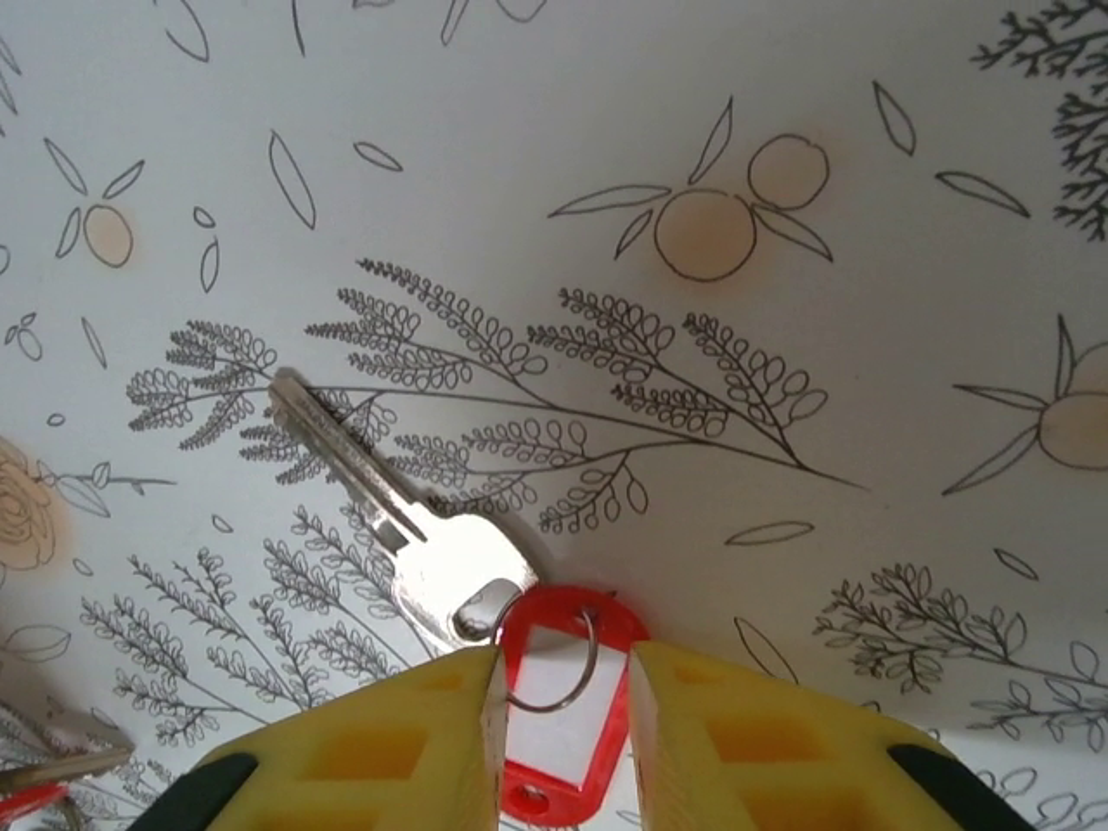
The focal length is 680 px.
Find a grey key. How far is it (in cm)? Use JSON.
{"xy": [452, 558], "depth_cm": 10.2}
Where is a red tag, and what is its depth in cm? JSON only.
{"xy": [537, 797], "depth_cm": 11.2}
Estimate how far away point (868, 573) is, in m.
0.085
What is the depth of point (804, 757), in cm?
6.8
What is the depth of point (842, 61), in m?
0.070
